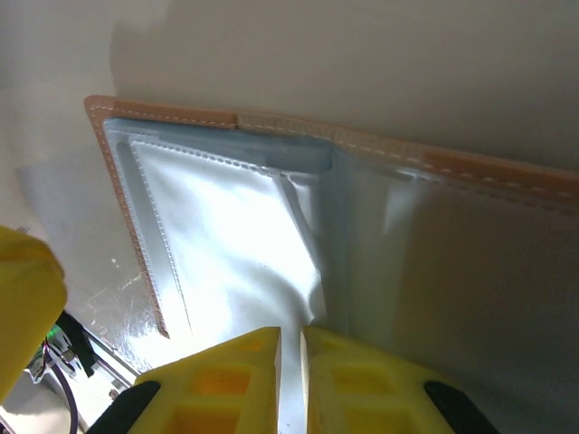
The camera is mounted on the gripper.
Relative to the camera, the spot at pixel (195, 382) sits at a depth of 0.07 m.
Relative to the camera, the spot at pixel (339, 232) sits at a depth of 0.08 m.
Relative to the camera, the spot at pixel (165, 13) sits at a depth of 0.08 m.
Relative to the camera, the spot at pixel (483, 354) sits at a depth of 0.07 m.
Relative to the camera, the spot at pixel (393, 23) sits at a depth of 0.06 m.
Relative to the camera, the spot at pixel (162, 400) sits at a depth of 0.06 m.
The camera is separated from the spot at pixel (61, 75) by 0.12 m.
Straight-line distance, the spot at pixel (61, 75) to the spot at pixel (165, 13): 0.06 m.
